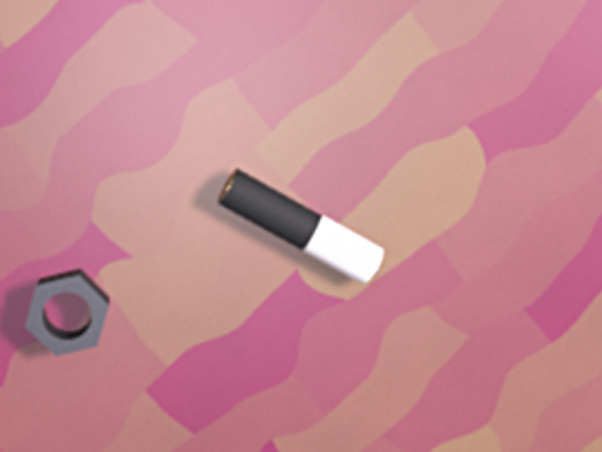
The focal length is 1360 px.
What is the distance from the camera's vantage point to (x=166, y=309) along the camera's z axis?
14.16 inches

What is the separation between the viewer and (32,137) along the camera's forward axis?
13.74 inches

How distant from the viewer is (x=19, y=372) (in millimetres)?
358

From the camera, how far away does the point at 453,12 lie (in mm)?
356

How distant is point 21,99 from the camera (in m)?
0.347
